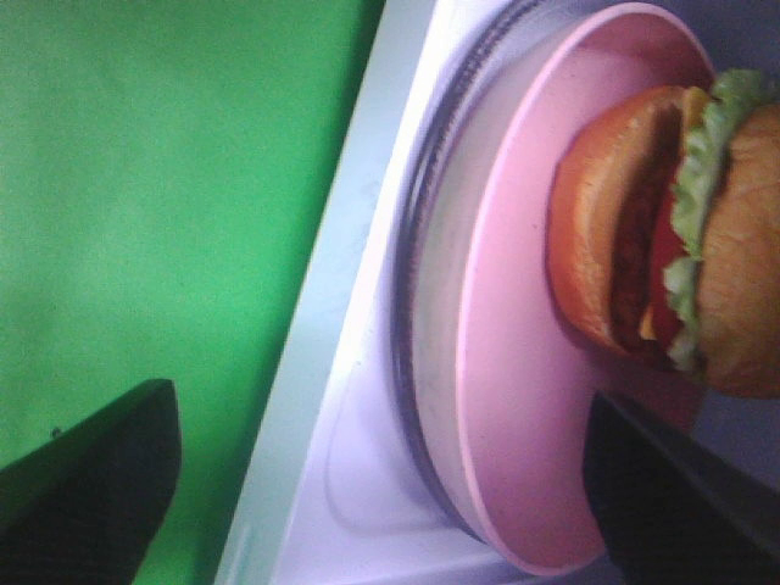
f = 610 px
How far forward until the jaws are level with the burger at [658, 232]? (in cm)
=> In the pointing direction, the distance still to close between the jaws and the burger at [658, 232] is 9 centimeters.
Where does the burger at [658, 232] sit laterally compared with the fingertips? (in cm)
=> The side-to-side move that centers the gripper on the burger at [658, 232] is 9 centimeters right.
